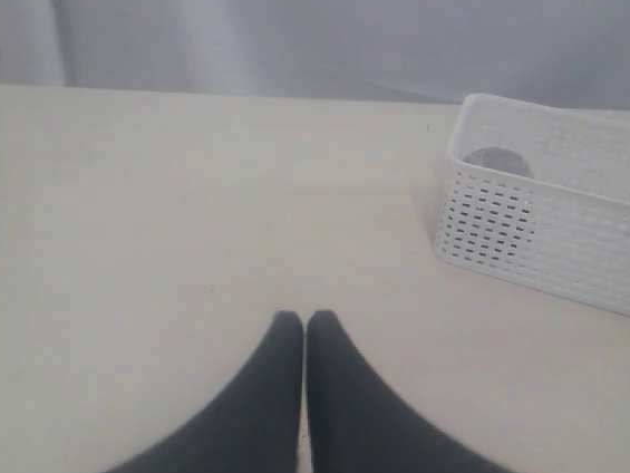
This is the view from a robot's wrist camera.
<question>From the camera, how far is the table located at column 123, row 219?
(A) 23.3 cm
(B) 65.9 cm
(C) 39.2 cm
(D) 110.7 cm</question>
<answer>(C)</answer>
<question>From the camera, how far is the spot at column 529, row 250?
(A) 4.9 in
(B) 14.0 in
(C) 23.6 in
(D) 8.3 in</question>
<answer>(B)</answer>
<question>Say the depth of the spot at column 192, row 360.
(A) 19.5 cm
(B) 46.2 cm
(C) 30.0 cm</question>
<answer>(C)</answer>
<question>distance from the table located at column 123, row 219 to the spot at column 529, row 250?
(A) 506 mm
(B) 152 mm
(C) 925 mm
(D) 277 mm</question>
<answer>(D)</answer>
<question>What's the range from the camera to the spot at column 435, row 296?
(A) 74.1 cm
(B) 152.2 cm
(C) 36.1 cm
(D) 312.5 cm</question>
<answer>(C)</answer>
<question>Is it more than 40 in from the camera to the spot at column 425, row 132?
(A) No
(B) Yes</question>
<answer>(A)</answer>
